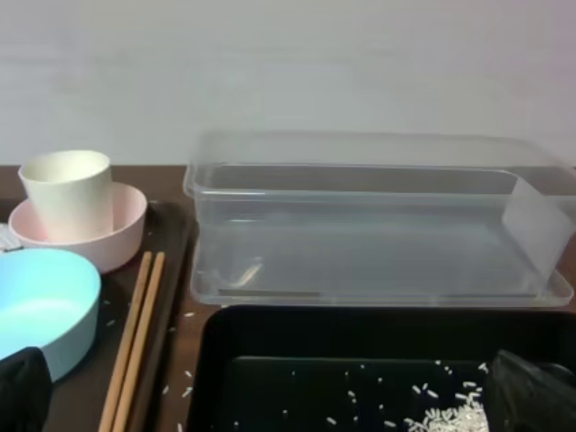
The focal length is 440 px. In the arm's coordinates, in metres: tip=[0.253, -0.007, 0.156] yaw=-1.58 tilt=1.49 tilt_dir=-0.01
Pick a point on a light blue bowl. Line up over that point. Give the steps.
Light blue bowl: pixel (15, 303)
Going straight down, the gripper lands: below the picture
Error right in the picture ≈ -0.198 m
Error up in the picture ≈ 0.203 m
Picture right, in the arm's axes = (cos(yaw), sin(yaw)) = (cos(-1.58), sin(-1.58)) = (-0.009, -1.000)
Picture up, in the arm's axes = (-sin(yaw), cos(yaw)) = (1.000, -0.009)
Move = error right × picture right + error up × picture up = -0.198 × (-0.009, -1.000) + 0.203 × (1.000, -0.009) = (0.205, 0.196) m
Goal = tip + move = (0.253, -0.007) + (0.205, 0.196) = (0.458, 0.189) m
Distance to move = √(0.205² + 0.196²) = 0.284 m
Lined up already (within 0.02 m)? 0.284 ≥ 0.02, so no
